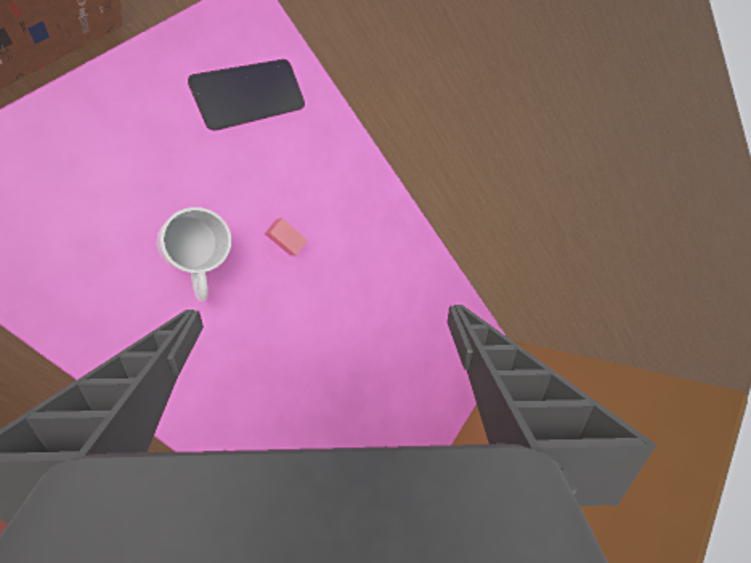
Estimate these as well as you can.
the mug at [194, 244] from gripper fingertips	381 mm
the block at [286, 236] lateral displacement from the gripper axis	left 76 mm
depth of the block at [286, 236]	517 mm
the spot at [228, 342] in-plane TCP correction	left 154 mm, then down 254 mm
